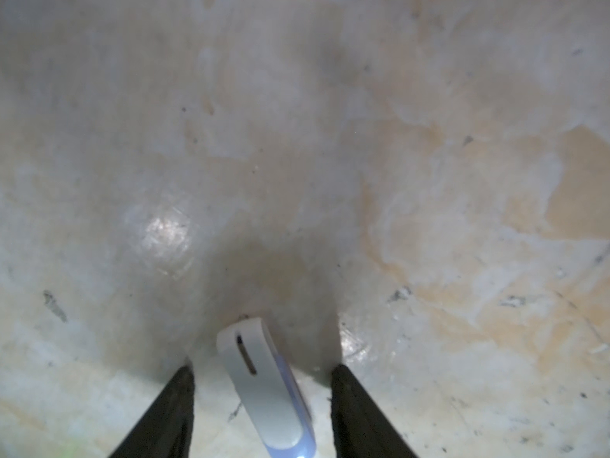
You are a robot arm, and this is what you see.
**So how far is the point at (448, 69) from the white round-ended usb flash drive @ (261, 392)?**
Roughly 10.0 cm

**camera to the point at (126, 224) distance pls**
Roughly 7.0 cm

**Estimate depth: the white round-ended usb flash drive @ (261, 392).**
Roughly 8.2 cm

**camera to the point at (38, 264) distance pls**
Roughly 6.9 cm

